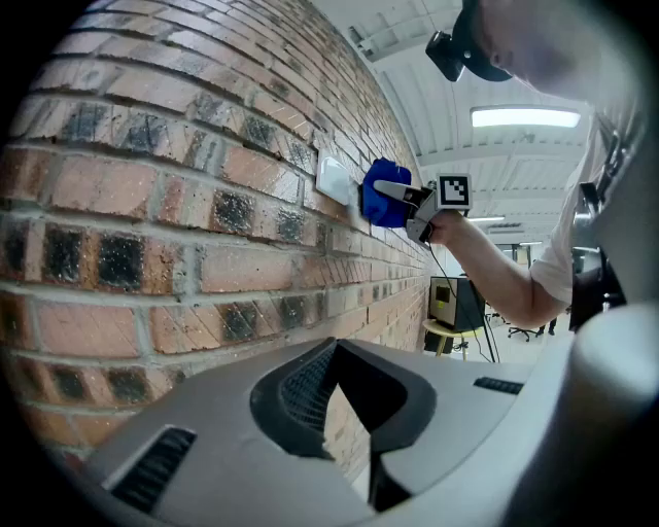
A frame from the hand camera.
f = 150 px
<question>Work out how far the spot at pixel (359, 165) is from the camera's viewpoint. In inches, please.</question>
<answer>I'd estimate 15.0in.</answer>
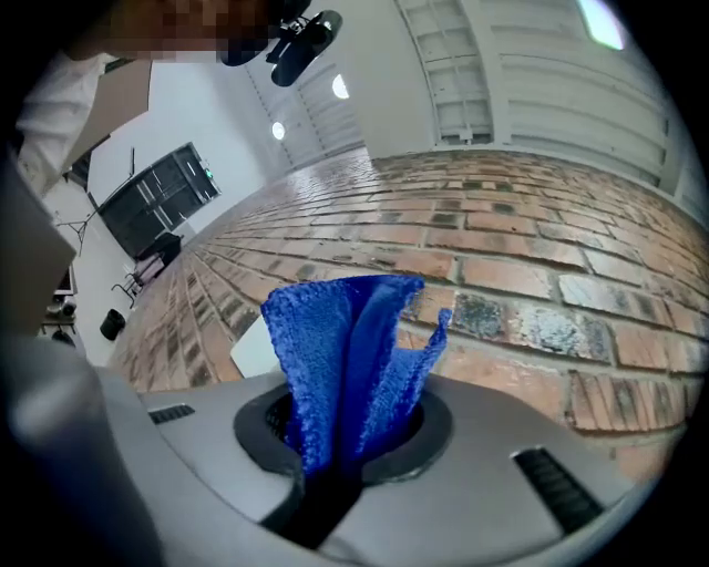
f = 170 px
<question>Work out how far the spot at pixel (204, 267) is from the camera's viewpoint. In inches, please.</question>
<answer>I'd estimate 22.9in.</answer>
